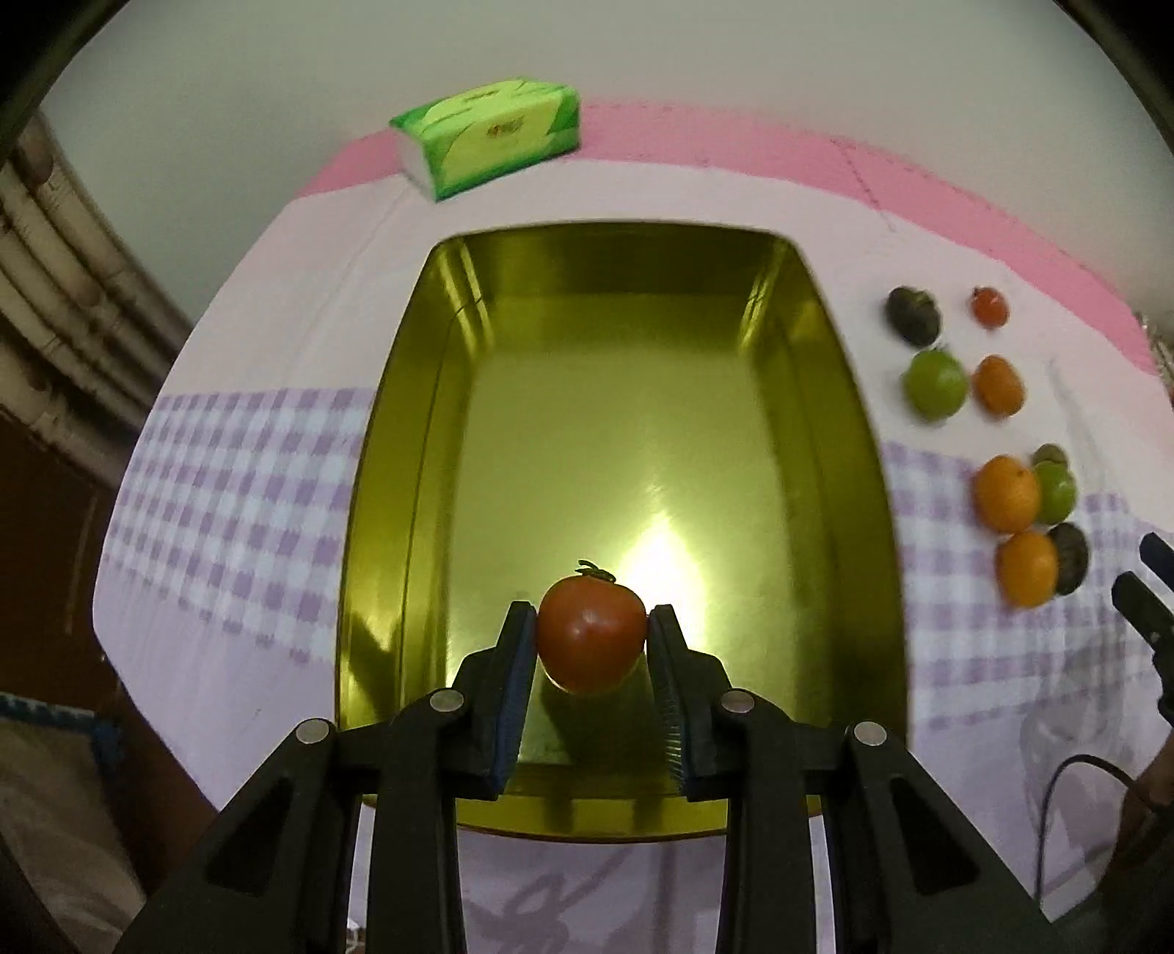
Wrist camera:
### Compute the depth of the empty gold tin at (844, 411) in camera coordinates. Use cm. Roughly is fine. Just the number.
15

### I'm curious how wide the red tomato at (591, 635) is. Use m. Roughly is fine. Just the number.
0.03

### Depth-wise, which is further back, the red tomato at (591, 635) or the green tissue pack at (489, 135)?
green tissue pack

